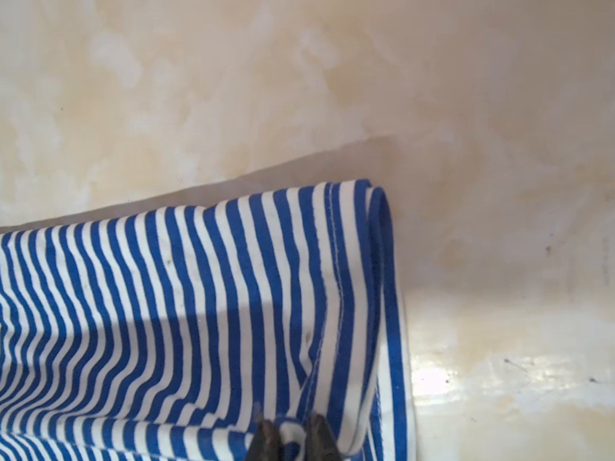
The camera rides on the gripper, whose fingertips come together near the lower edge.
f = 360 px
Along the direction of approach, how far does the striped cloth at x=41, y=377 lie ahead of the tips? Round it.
7 centimetres

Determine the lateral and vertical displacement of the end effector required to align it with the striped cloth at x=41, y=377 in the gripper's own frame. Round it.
left 13 centimetres, then down 5 centimetres

